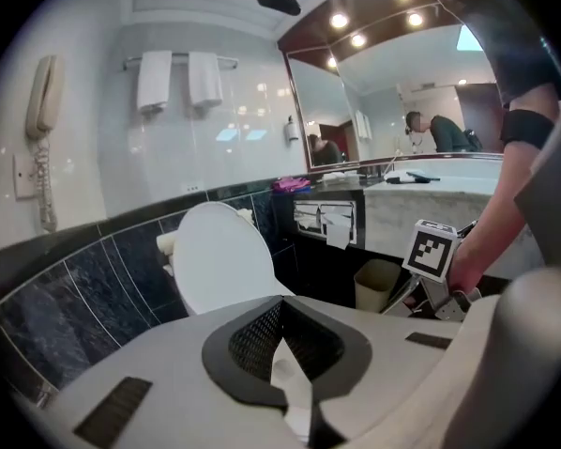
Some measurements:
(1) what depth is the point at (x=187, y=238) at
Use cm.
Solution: The depth is 41.6 centimetres.
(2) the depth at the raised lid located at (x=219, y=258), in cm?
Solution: The camera is 47.2 centimetres from the raised lid located at (x=219, y=258).
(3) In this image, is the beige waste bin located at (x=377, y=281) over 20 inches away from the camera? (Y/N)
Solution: Y
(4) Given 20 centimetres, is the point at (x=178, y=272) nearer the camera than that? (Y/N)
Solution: N
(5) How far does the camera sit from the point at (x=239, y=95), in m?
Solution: Looks like 0.617 metres.
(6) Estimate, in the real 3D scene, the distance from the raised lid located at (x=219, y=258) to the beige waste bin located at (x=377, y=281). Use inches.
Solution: Close to 35.8 inches.
